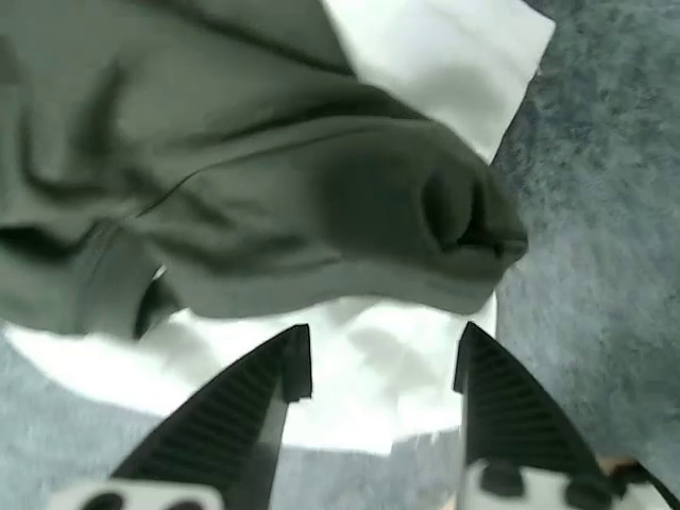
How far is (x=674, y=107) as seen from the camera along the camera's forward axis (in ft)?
0.557

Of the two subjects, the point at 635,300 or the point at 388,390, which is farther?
the point at 635,300

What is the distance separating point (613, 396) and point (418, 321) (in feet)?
0.302

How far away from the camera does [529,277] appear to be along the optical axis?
190mm

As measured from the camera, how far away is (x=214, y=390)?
4.02 inches

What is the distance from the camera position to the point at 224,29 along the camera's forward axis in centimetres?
13.3

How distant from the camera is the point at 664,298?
0.613 ft

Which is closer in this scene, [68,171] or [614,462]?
[68,171]

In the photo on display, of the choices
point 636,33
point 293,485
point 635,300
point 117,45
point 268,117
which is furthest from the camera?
point 293,485

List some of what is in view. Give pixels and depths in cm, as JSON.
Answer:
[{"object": "olive shirt", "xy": [267, 159], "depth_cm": 14.1}, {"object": "white shirt", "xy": [425, 54], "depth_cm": 15.7}]

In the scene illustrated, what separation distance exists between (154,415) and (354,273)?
124 millimetres

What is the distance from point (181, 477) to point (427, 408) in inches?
4.31

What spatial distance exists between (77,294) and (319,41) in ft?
0.349

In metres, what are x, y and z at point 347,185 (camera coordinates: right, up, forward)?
(0.003, 0.020, 0.135)

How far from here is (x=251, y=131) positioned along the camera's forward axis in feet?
0.472

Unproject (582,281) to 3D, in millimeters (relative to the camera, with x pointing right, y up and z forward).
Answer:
(95, -10, 188)

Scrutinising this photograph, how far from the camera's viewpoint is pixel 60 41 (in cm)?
11.9

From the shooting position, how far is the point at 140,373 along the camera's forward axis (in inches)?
6.44
